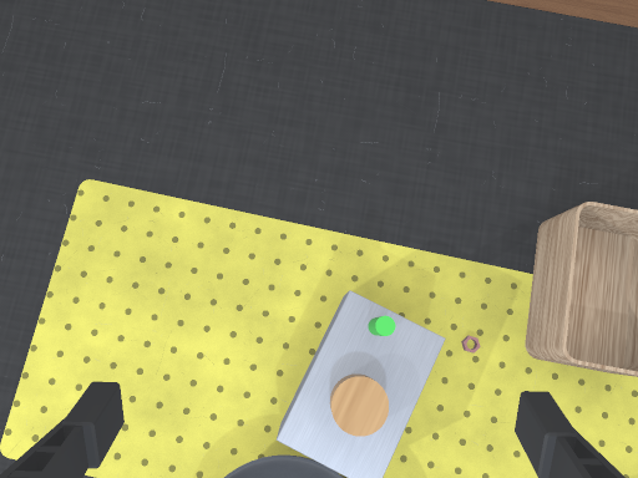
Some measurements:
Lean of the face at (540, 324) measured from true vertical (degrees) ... 0°
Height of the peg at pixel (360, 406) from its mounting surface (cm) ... 2.1 centimetres
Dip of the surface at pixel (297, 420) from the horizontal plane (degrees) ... 0°
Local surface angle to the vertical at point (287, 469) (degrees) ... 48°
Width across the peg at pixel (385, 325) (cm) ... 1.3 centimetres
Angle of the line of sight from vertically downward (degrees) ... 10°
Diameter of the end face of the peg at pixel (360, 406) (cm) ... 3.9 centimetres
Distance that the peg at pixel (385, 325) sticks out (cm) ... 4.2 centimetres
